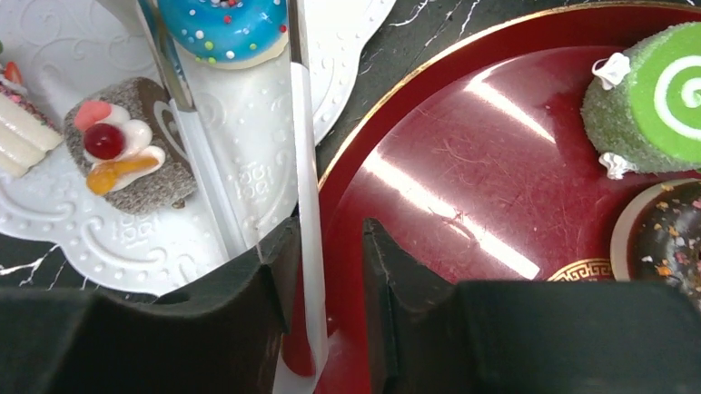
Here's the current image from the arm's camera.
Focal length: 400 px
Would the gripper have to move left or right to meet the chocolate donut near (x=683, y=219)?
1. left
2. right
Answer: 2. right
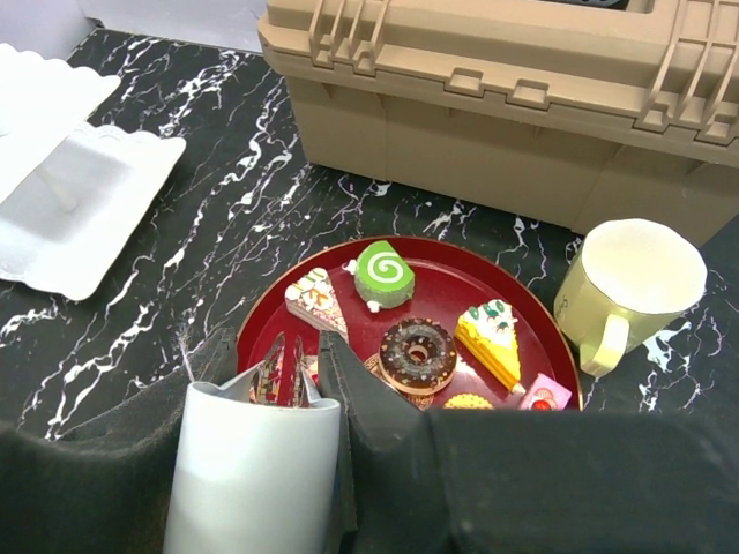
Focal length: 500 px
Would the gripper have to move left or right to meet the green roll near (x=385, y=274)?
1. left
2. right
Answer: 2. right
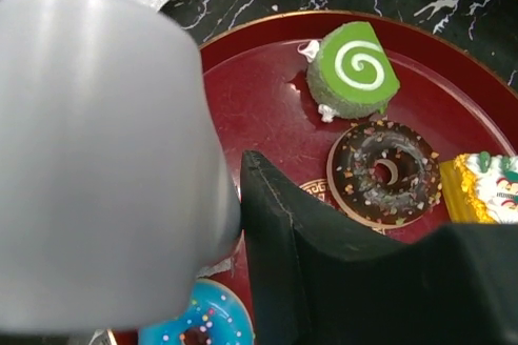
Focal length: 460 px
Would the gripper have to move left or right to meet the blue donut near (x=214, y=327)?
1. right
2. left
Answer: 1. right
